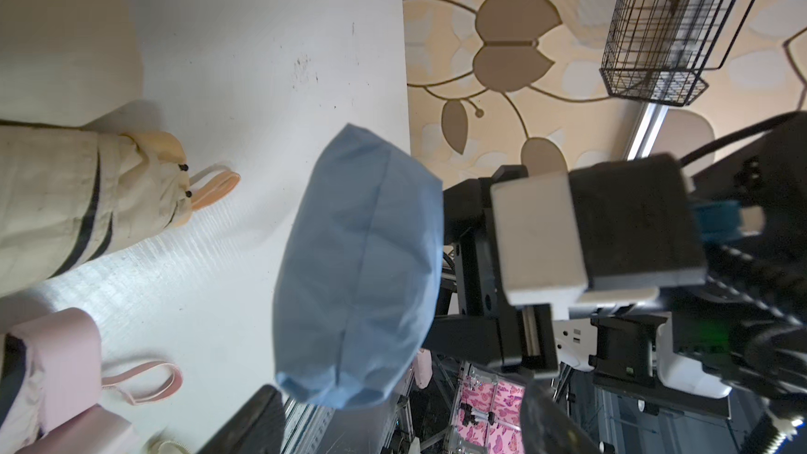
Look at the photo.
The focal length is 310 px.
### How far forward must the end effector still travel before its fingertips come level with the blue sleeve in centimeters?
0.8 cm

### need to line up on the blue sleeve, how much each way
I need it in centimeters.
Left: 1.1 cm and up: 4.0 cm

